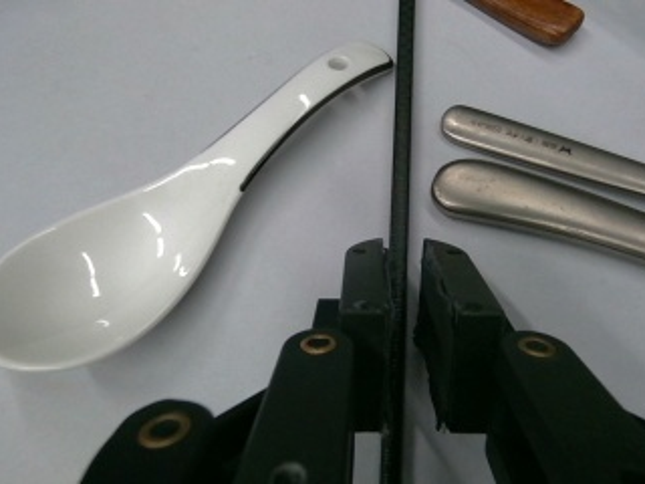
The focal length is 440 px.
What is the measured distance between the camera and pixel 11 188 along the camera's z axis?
0.148m

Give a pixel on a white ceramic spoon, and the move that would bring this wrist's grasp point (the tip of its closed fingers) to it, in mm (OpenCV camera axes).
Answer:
(136, 265), offset (-66, -3, 5)

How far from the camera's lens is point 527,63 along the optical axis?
0.136 metres

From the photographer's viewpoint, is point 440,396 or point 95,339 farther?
point 95,339

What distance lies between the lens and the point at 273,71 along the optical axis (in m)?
0.151

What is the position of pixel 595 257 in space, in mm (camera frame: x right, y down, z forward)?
(71, 4, 108)

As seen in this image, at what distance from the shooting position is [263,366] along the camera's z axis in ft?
0.366

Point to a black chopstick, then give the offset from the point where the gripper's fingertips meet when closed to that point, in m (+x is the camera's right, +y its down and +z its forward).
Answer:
(400, 122), offset (0.006, -0.045, 0.020)

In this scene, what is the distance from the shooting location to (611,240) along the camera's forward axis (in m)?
0.105

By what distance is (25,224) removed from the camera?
141 millimetres

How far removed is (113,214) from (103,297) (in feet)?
0.076

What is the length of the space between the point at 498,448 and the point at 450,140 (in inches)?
3.49

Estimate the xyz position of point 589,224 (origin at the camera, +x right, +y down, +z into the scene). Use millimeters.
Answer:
(69, -4, 107)

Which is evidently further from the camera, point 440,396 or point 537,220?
point 537,220

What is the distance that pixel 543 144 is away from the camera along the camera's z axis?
0.119 m

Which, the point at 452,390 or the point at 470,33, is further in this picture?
the point at 470,33

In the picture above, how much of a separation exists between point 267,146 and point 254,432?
8.5 cm

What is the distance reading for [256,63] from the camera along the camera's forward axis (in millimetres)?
154

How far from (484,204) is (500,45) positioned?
2.48 inches
